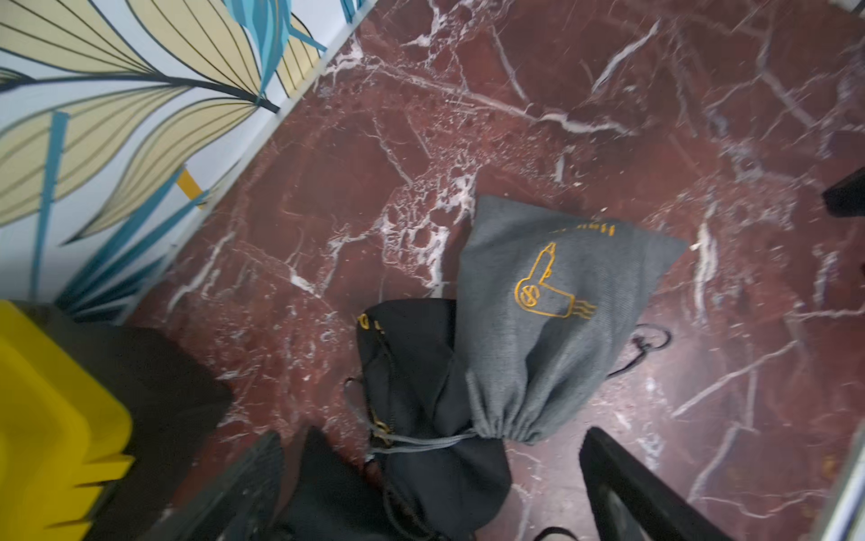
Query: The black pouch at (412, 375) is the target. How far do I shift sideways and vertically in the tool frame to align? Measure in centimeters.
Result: 1.4 cm to the left, then 8.0 cm down
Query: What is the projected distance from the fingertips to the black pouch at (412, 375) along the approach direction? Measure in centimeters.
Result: ~10.6 cm
